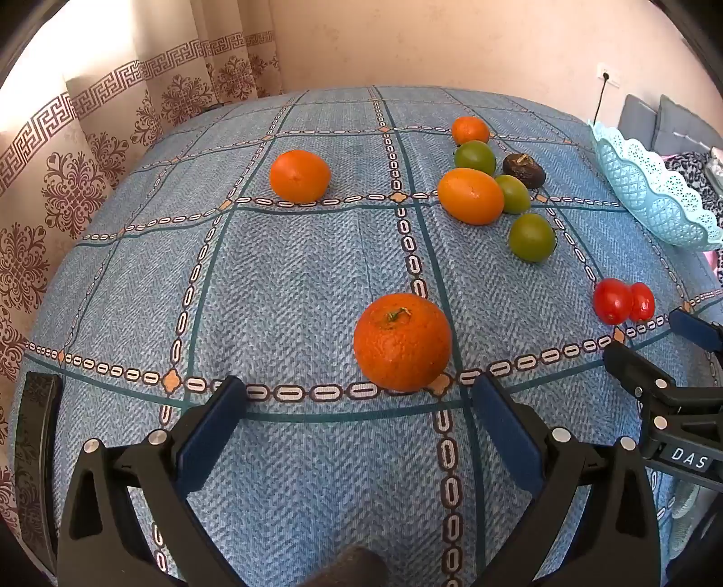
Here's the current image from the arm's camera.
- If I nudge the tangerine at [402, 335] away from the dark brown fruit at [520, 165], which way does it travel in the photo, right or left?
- left
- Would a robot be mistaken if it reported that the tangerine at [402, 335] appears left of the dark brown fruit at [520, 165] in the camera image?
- no
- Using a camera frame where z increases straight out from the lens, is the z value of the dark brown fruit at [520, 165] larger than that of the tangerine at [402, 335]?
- yes
